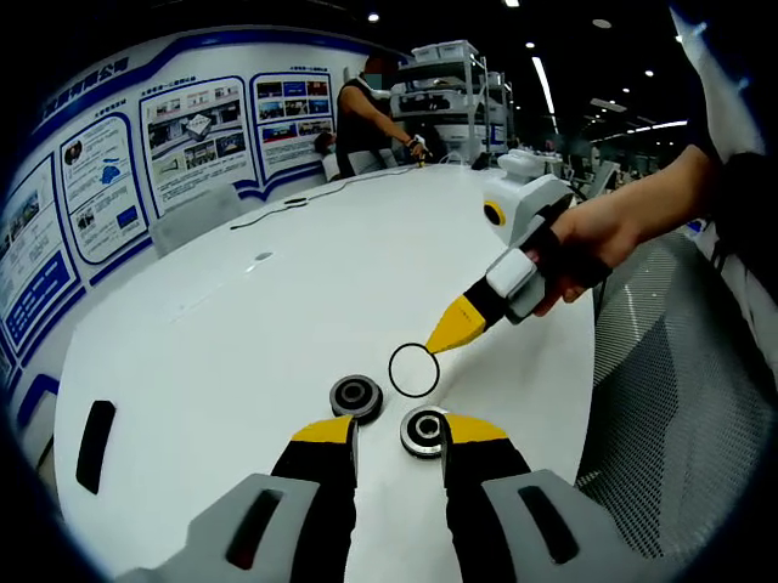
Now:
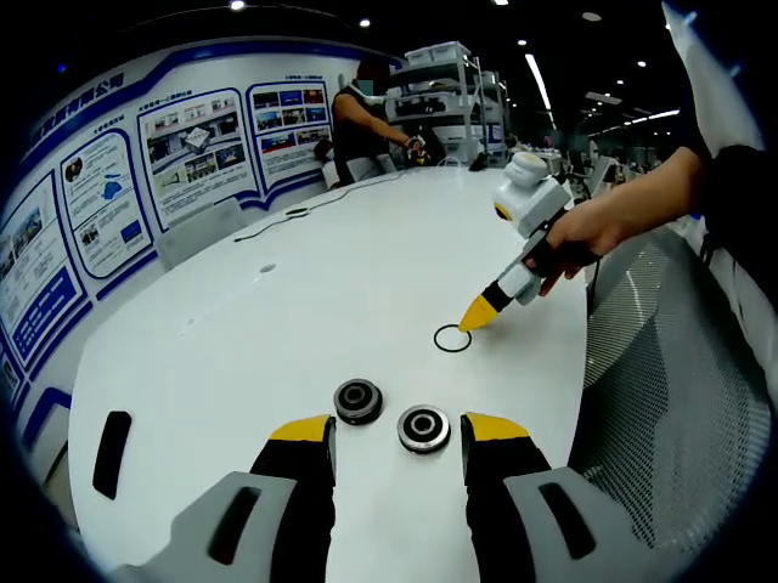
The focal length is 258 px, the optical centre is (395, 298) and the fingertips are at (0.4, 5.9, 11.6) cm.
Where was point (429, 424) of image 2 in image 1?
[435, 427]
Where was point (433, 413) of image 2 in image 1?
[439, 415]
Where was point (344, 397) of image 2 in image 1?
[341, 395]
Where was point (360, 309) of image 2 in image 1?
[358, 301]
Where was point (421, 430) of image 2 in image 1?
[426, 433]
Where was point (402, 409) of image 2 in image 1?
[406, 410]
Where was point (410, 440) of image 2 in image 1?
[414, 444]
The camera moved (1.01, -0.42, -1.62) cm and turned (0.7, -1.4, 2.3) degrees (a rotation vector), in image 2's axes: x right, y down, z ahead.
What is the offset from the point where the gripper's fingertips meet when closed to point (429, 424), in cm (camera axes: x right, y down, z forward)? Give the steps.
Same point in image 1: (435, 427)
Lens distortion: small
Corrected for the turn = (435, 427) rotated by (-0.7, 1.4, -2.3) degrees = (447, 430)
Disparity in x = 447 - 429 = 18 px
Pixels from centre = 447 - 395 = 52 px
Depth = (focal length × move right - pixels from centre × move ahead) / disparity = (258 × 1.01 - 52 × (-1.62)) / 18 = (260.58 - (-84.24)) / 18 = 344.82 / 18 = 19.2 cm
Right of the camera ≈ 2.8 cm
Down from the camera ≈ 10.3 cm
Offset = (right, down, depth) - fingertips = (2.8, 10.3, 19.2) - (0.4, 5.9, 11.6) = (2.4, 4.4, 7.6) cm
Between the fingers? no
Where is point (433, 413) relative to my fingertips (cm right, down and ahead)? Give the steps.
Same point in image 1: (439, 415)
Lens distortion: small
Corrected for the turn = (439, 415) rotated by (-0.7, 1.4, -2.3) degrees = (451, 417)
Disparity in x = 451 - 433 = 18 px
Pixels from centre = 451 - 395 = 56 px
Depth = (focal length × move right - pixels from centre × move ahead) / disparity = (258 × 1.01 - 56 × (-1.62)) / 18 = (260.58 - (-90.72)) / 18 = 351.3 / 18 = 19.5 cm
Right of the camera ≈ 3.2 cm
Down from the camera ≈ 9.5 cm
Offset = (right, down, depth) - fingertips = (3.2, 9.5, 19.5) - (0.4, 5.9, 11.6) = (2.8, 3.6, 7.9) cm
Between the fingers? no
